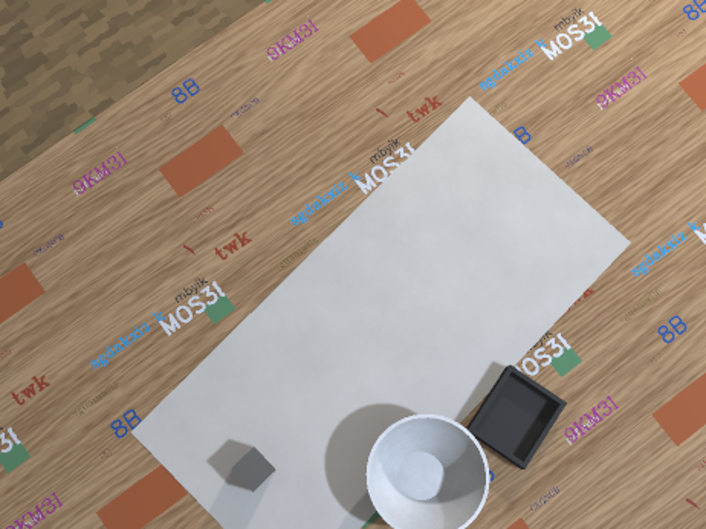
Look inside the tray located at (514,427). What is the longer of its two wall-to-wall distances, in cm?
6.2 centimetres
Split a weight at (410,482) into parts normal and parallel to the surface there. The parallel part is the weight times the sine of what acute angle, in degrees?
0°
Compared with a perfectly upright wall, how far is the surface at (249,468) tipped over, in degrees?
90°
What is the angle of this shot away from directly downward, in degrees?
12°
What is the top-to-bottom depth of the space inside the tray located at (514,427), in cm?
1.3 centimetres
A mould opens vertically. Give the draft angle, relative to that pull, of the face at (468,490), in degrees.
35°
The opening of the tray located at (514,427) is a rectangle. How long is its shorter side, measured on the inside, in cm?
5.1 centimetres
